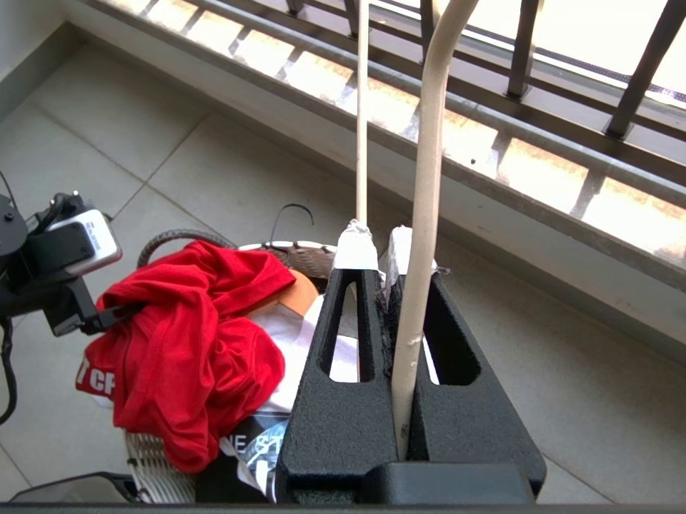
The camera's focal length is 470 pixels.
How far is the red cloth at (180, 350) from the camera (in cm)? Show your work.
True size ~ 23.8 cm
Endpoints: (115, 425), (268, 253)
Size in pixels = sqrt((268 - 115)**2 + (425 - 253)**2) = 230 px
Depth = focal length * true size / size in pixels = 470 * 23.8 / 230 = 48.6 cm
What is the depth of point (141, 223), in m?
1.09
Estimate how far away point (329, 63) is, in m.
0.77
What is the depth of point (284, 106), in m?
0.89
